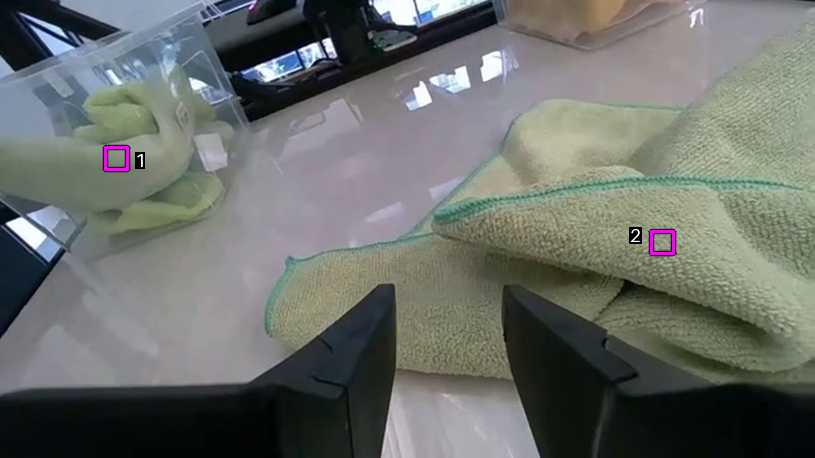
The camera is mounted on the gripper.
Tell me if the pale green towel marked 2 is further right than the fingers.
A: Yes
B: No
A
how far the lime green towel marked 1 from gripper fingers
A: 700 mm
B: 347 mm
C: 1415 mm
B
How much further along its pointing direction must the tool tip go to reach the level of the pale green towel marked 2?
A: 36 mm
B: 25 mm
A
